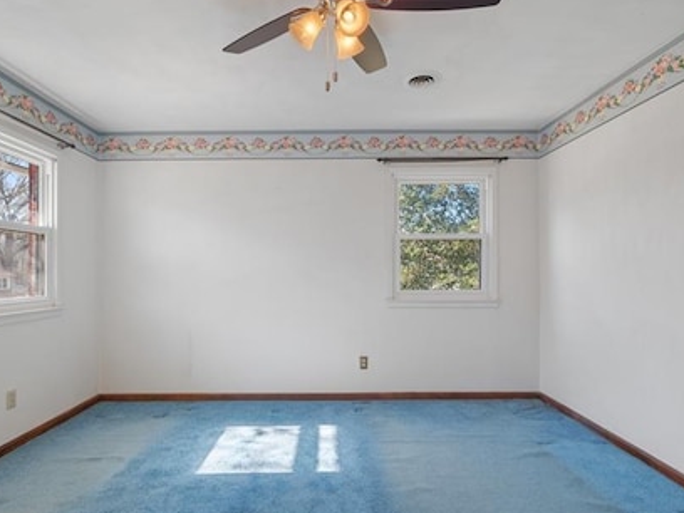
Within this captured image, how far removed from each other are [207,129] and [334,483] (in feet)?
9.36

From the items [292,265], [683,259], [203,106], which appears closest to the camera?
[683,259]

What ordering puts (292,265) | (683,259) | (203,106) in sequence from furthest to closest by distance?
(292,265) > (203,106) > (683,259)

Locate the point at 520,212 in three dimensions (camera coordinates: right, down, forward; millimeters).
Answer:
(1530, -379, 3808)

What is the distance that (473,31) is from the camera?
85.0 inches

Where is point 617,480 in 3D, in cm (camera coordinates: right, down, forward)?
(145, 119, 233)

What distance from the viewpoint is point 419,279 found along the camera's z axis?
12.6ft

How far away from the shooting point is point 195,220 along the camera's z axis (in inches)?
143

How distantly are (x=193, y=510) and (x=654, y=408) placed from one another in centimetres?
254

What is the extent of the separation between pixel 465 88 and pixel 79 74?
94.2 inches

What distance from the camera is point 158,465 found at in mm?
2410

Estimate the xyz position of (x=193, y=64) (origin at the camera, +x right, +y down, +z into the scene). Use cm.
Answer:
(-85, -108, 244)

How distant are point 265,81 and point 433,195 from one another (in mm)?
1826

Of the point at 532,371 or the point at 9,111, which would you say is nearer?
the point at 9,111

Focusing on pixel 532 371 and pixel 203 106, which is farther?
pixel 532 371

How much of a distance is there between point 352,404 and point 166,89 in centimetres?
271

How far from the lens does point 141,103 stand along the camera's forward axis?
3.00 meters

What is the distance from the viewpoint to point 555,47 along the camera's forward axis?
2.36 meters

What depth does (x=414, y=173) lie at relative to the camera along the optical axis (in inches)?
150

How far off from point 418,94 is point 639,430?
2478 millimetres

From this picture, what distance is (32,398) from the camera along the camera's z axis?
277 centimetres

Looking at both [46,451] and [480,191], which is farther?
[480,191]

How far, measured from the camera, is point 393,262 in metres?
3.75
